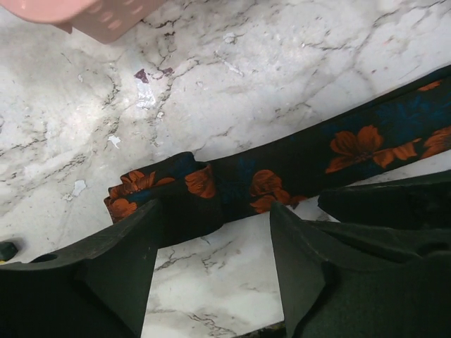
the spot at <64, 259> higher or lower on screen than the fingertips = lower
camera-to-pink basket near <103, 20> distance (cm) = 14
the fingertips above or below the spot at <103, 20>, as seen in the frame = below
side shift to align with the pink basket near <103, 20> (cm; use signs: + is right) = -6
